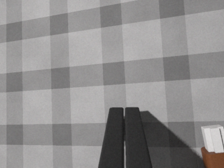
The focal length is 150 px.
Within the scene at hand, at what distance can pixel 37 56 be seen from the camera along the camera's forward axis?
14.5 centimetres

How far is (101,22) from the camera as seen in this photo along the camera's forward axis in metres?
0.13

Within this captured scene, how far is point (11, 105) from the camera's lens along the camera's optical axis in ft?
0.49

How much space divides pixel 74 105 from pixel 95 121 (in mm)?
23

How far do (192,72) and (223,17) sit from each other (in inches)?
1.76

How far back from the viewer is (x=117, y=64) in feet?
0.40

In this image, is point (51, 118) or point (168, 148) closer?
point (168, 148)

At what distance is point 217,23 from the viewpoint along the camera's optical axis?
102 mm

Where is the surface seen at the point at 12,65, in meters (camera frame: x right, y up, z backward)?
(-0.095, 0.017, -0.153)

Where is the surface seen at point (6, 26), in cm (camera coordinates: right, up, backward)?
(-10.4, 5.7, -15.8)

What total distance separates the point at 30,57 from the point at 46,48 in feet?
0.06

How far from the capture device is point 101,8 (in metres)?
0.13

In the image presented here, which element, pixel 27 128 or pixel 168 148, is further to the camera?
pixel 27 128

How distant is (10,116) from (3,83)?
32 millimetres

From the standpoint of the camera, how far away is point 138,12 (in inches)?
4.70

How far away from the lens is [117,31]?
124 mm

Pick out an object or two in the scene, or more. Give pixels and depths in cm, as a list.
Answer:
- plug (217, 149): 8.7 cm
